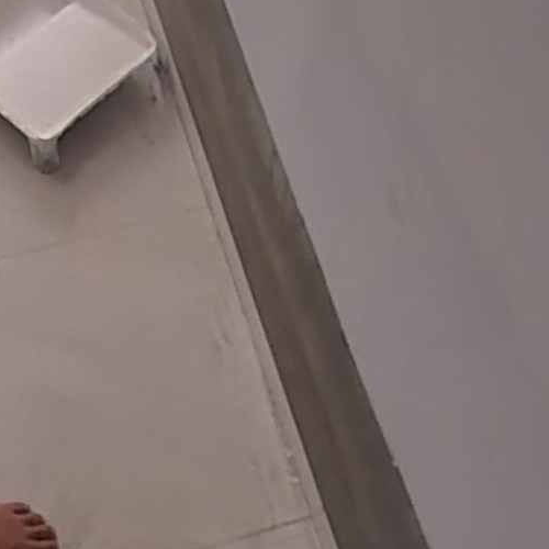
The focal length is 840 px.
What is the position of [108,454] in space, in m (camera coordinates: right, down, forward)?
(-0.238, 0.253, 1.198)

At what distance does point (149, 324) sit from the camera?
1.267 meters

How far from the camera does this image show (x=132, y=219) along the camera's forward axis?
1.356m

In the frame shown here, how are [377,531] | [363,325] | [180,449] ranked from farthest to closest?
[180,449], [377,531], [363,325]

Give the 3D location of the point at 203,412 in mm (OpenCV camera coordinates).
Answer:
(-106, 198, 1235)

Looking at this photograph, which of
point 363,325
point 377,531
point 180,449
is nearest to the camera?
point 363,325

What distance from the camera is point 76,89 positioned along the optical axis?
1351 mm

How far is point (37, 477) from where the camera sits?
1.181 m

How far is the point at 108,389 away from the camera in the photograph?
4.017ft

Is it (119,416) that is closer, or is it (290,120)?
(290,120)

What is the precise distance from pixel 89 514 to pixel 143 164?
1.850 ft

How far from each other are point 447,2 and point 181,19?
1.801 feet

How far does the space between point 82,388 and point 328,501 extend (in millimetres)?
399

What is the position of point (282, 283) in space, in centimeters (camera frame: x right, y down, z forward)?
(0.7, 1.0, 100.9)

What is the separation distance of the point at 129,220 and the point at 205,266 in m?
0.148

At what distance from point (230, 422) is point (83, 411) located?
0.211 metres

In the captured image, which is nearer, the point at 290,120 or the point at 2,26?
the point at 290,120

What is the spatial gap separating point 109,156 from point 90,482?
0.531 m

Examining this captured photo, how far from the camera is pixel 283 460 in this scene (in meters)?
1.237

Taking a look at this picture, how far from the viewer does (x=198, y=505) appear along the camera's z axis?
1.198m

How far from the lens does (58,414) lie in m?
1.210

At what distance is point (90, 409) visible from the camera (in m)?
1.213
